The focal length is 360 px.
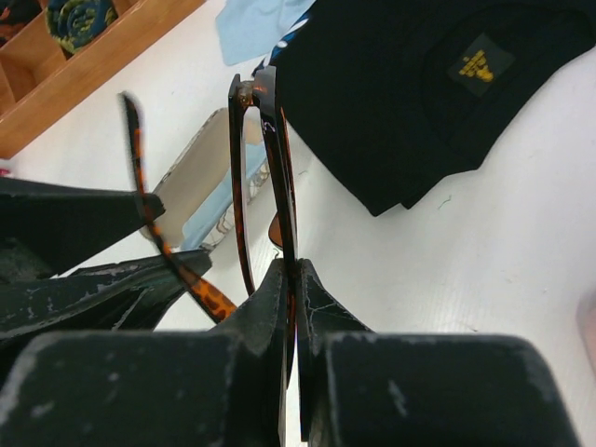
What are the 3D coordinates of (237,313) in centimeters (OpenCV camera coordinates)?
(-1.5, 2.2, 9.0)

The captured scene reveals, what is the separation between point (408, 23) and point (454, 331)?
276 millimetres

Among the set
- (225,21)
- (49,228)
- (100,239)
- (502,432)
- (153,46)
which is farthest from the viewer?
(153,46)

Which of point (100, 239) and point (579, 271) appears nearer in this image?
point (100, 239)

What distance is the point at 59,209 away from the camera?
0.153 meters

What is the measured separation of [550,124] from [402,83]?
129 mm

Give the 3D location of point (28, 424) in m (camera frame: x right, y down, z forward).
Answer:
(-0.022, 0.016, 0.030)

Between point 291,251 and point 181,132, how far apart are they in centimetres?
33.7

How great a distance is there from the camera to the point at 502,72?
0.306 m

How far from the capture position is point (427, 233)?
1.057 ft

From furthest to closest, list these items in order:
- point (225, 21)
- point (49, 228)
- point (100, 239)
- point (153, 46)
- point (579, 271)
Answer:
point (153, 46) → point (225, 21) → point (579, 271) → point (100, 239) → point (49, 228)

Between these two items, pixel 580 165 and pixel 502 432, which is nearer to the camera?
pixel 502 432

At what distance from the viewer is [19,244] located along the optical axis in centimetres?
15.1

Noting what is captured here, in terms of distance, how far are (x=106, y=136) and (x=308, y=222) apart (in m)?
0.279

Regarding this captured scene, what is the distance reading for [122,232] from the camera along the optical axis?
18.4 cm

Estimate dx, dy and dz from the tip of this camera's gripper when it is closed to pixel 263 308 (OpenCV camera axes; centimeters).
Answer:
(-0.7, 0.4, -5.7)

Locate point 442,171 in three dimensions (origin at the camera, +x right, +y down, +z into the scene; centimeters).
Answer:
(12.1, -4.4, 30.4)

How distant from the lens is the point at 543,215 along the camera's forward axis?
11.73 inches

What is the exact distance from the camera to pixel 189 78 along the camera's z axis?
416 mm

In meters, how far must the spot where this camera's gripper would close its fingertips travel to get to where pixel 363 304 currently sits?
0.199

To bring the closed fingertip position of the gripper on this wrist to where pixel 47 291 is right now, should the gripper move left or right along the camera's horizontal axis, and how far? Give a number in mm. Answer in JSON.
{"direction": "left", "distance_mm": 74}

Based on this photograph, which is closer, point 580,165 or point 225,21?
point 580,165

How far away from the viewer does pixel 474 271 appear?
30.8 centimetres

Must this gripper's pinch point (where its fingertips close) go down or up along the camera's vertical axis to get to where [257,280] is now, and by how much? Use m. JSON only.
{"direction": "down", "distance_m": 0.039}

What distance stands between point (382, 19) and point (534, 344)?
1.019ft

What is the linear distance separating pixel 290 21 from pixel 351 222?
0.219m

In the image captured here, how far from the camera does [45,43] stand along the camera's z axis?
461 mm
